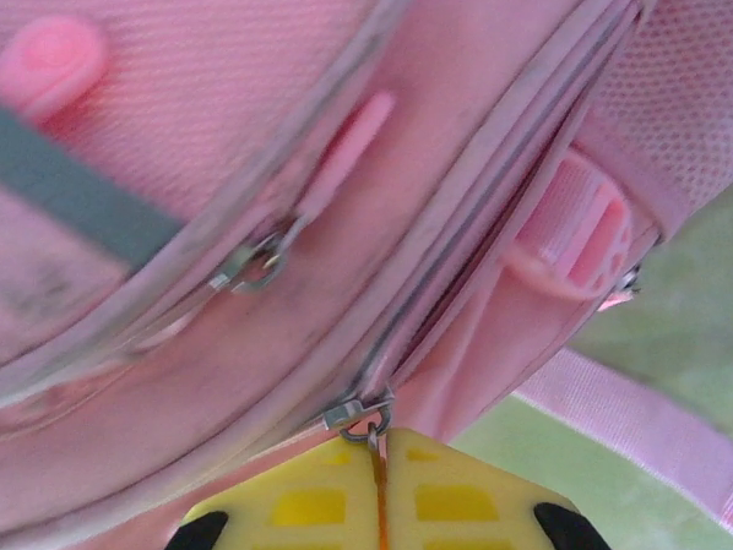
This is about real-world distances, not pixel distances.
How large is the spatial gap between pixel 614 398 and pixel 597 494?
3.6cm

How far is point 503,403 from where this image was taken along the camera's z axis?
0.182m

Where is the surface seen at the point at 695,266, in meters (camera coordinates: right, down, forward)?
(0.128, -0.003, 0.183)

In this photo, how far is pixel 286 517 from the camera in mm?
69

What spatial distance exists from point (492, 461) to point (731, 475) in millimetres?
87

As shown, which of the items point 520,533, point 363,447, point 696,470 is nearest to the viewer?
point 520,533

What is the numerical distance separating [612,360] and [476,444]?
6.1cm

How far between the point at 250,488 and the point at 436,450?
0.031 metres

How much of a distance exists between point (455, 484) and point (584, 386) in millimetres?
129

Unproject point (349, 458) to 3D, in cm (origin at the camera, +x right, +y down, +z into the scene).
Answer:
(-0.3, 3.0, 7.9)

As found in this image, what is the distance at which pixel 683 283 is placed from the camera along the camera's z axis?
18.3 centimetres

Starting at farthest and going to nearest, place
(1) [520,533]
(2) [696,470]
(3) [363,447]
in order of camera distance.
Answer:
(2) [696,470] → (3) [363,447] → (1) [520,533]

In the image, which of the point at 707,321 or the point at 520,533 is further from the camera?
the point at 707,321

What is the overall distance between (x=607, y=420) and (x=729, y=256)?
8.1 cm

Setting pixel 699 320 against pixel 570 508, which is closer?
pixel 570 508

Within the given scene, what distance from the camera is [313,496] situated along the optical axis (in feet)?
0.236

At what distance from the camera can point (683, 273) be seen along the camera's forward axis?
183mm

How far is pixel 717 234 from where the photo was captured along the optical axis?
0.184m

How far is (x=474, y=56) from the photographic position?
9.6 cm

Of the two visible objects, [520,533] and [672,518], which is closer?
[520,533]

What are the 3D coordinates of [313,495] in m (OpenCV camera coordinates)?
(-0.008, 0.033, 0.072)

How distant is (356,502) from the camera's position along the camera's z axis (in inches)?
2.61

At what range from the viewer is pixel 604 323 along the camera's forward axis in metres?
0.183
